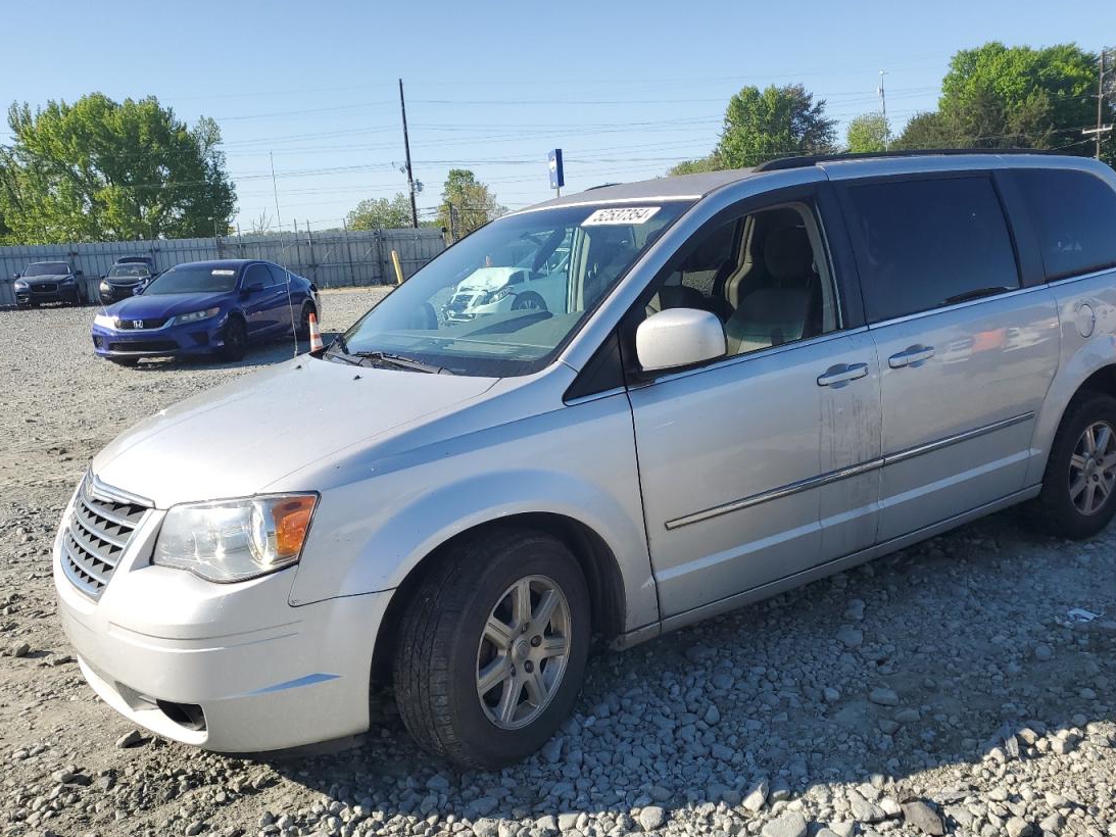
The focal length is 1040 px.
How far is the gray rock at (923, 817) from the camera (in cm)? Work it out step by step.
Edges: (901, 805), (946, 829)
Real span: about 15.2 cm
Span in pixels = sqrt((946 - 901)^2 + (829 - 805)^2) = 51 px
Distance from the camera = focal length * real span / span in pixels = 1040 * 15.2 / 51 = 310.0 cm
